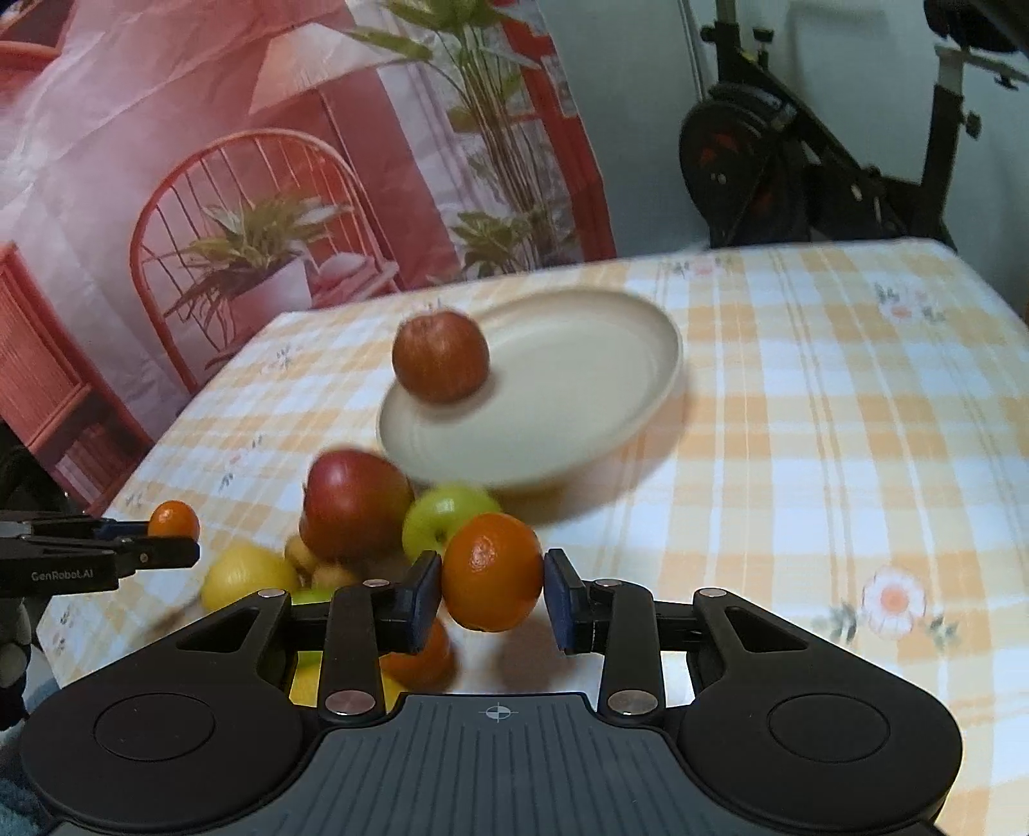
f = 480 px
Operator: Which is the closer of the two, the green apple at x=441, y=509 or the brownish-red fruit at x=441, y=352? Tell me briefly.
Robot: Looks like the green apple.
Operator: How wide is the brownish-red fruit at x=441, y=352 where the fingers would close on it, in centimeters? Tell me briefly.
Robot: Something like 6 cm.
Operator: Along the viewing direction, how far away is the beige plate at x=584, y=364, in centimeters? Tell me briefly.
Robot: Maybe 31 cm.
